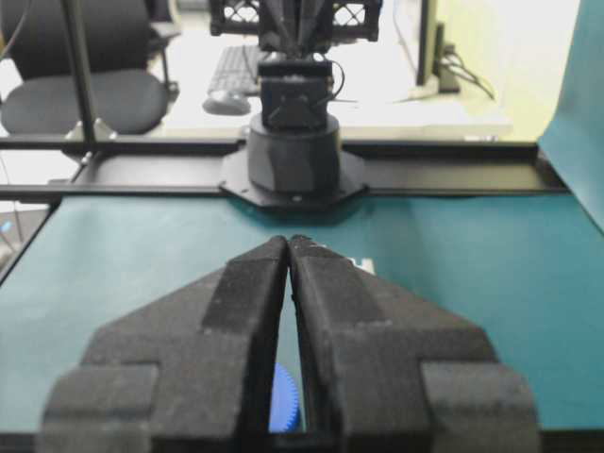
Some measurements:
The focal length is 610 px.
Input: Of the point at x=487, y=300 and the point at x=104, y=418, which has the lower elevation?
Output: It's the point at x=487, y=300.
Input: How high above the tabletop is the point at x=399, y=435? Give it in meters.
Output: Its height is 0.334 meters.
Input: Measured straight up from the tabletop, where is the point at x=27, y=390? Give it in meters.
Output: It's 0.000 meters up.
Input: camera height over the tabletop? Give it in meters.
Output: The camera is at 0.378 meters.
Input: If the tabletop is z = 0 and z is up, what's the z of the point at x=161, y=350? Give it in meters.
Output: Its height is 0.335 meters.
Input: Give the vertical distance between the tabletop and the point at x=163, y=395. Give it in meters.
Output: Its height is 0.335 meters.
